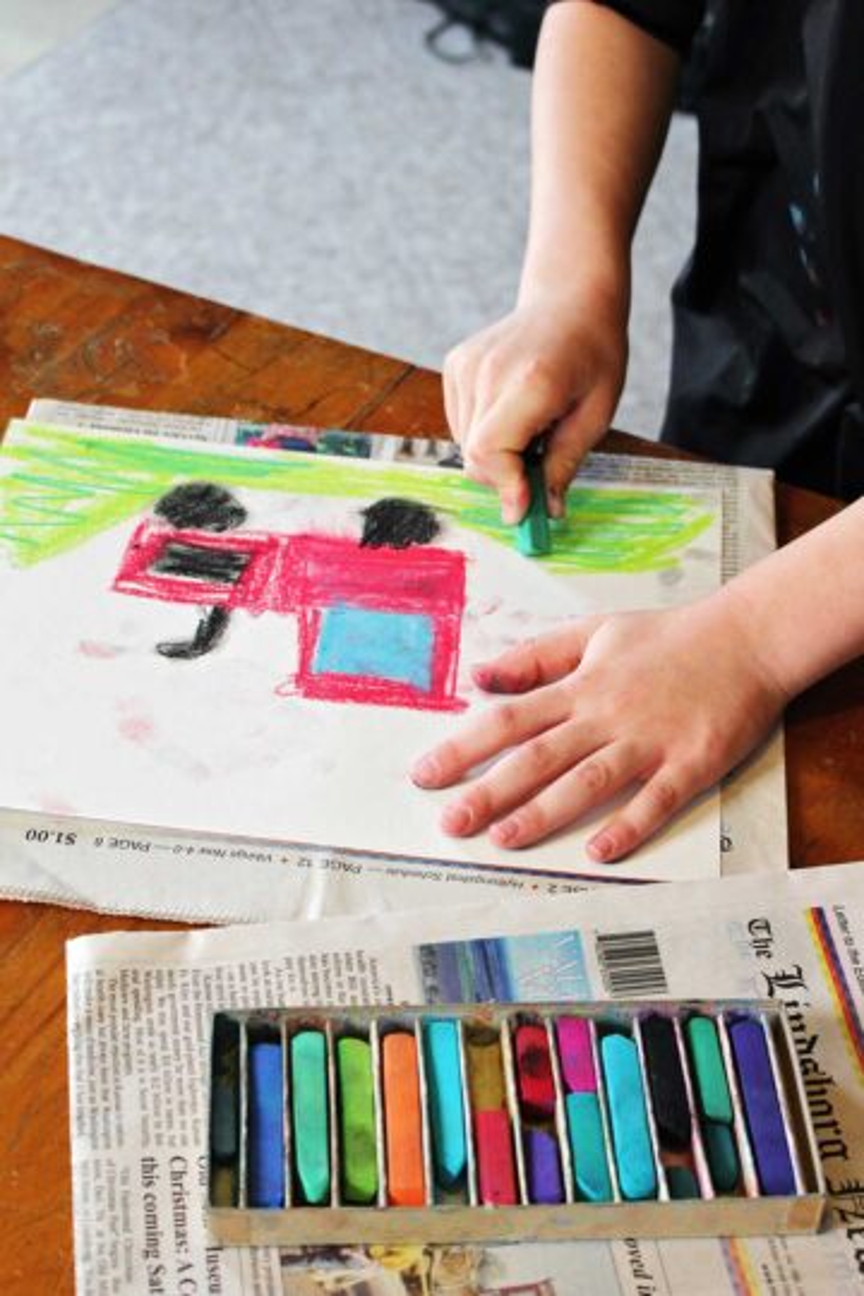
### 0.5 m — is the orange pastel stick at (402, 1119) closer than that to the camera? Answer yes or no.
no

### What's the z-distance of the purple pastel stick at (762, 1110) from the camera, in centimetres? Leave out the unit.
88.7

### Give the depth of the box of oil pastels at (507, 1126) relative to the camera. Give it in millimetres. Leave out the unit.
882

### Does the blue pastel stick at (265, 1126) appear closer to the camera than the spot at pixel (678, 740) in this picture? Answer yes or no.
yes

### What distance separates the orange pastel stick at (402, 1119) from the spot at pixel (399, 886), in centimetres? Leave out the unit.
12.0

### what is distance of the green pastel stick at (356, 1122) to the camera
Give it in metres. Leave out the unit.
0.881

